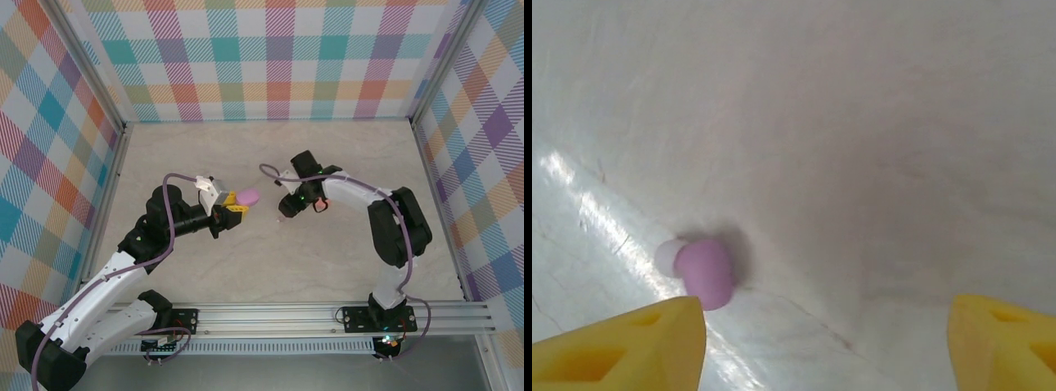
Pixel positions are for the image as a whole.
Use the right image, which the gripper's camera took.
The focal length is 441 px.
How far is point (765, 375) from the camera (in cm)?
14.1
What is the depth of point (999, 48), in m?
0.13
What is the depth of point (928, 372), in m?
0.14
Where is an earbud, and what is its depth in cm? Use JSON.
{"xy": [703, 269], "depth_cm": 13.7}
